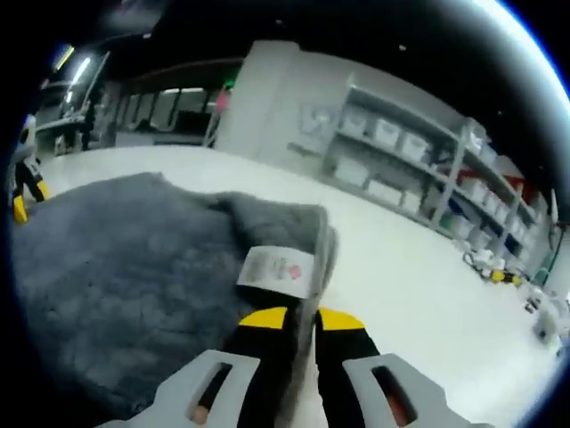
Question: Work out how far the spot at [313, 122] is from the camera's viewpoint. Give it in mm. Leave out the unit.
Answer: 2344

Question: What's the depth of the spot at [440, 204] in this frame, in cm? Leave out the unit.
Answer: 174.0

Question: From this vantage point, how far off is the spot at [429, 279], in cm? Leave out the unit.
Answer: 26.4

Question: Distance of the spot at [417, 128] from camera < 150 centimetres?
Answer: nope

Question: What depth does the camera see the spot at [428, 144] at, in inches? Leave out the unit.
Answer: 80.6

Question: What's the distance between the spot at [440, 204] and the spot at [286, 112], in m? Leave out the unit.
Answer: 2.320

